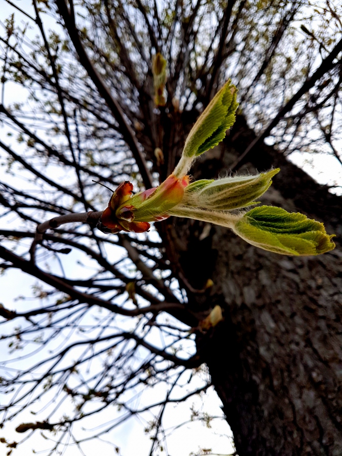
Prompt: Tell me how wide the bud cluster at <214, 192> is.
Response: About 4.2cm

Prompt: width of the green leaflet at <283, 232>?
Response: About 1.2cm

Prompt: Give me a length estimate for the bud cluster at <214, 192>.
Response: About 6.8cm

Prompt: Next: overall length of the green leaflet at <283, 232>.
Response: About 3.0cm

